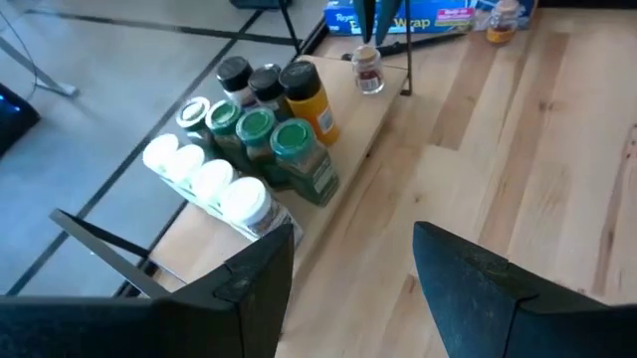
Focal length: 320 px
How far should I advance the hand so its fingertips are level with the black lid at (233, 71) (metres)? 0.319 m
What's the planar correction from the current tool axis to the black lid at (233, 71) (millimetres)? left: 118 mm and up: 48 mm
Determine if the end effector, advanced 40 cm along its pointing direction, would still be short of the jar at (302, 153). nope
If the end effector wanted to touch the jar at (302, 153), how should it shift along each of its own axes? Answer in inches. left: 1.1 in, down: 1.0 in and forward: 8.1 in
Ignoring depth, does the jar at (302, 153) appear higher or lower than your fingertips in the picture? higher
